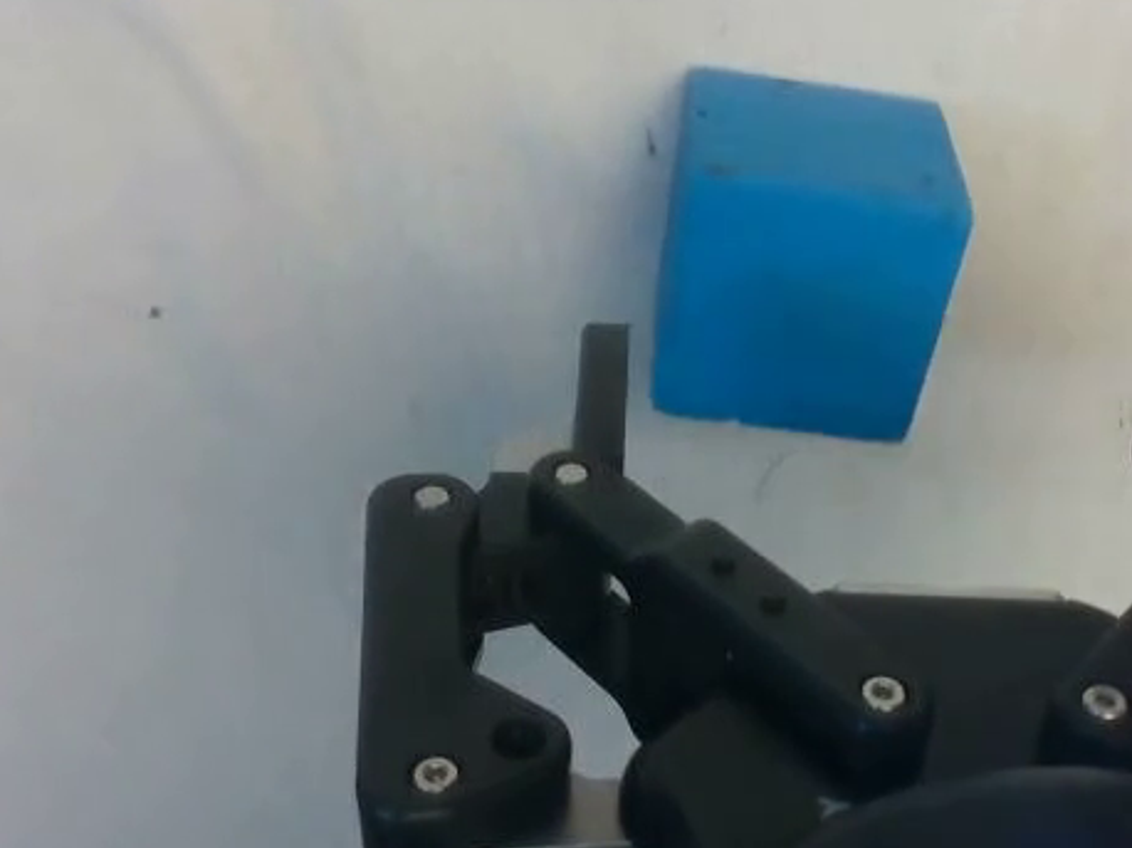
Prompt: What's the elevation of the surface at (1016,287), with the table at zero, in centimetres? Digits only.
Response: 0.0

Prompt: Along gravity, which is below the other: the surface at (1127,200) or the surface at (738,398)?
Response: surface at (1127,200)

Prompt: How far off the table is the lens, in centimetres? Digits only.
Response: 29.3

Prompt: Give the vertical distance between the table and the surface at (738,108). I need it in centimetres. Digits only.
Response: 2.0

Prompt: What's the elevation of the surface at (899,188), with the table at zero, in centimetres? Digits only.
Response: 4.3

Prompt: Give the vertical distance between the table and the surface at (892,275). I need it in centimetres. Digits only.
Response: 5.0

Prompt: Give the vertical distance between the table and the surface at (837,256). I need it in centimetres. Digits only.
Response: 5.0

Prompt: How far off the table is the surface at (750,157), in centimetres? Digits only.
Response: 4.2

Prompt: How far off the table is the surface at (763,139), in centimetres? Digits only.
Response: 3.3

